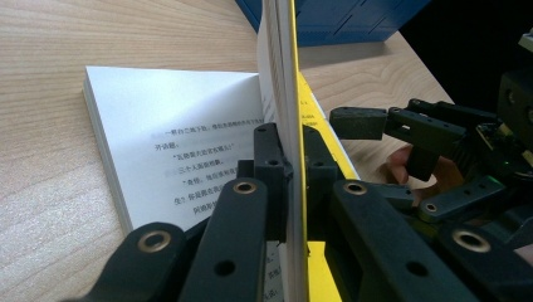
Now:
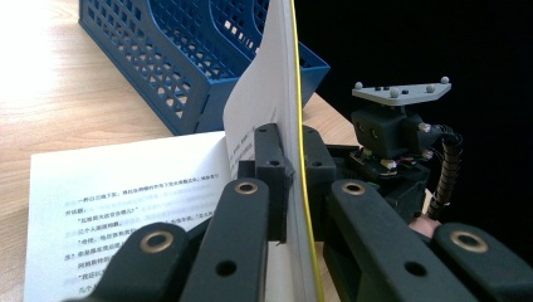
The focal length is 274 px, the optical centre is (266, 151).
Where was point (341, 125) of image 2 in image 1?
[421, 71]
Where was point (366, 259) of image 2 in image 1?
on the gripper
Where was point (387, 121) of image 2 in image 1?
out of view
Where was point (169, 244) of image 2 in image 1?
on the gripper
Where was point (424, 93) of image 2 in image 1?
out of view
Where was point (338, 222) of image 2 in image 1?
on the gripper
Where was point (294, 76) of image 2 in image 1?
moved
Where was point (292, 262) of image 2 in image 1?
moved
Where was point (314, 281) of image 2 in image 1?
moved
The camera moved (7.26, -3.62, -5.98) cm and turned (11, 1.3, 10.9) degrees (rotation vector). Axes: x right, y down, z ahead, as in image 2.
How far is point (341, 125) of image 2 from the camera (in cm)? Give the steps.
Same point in image 1: (421, 71)
Lens distortion: small
With the camera's turn undone = (421, 71) rotated by (-11, -1.3, -10.9) degrees = (394, 101)
Disparity in x = 394 - 341 = 53 px
Pixels from centre = 394 - 266 = 128 px
Depth = (focal length × move right - pixels from centre × move ahead) / disparity = (274 × 7.26 - 128 × (-5.98)) / 53 = (1989.24 - (-765.44)) / 53 = 2754.68 / 53 = 52.0 cm
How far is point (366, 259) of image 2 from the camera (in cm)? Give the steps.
Same point in image 1: it moves with the camera, so can't triangulate
Depth by eye ≈ 5.5 cm
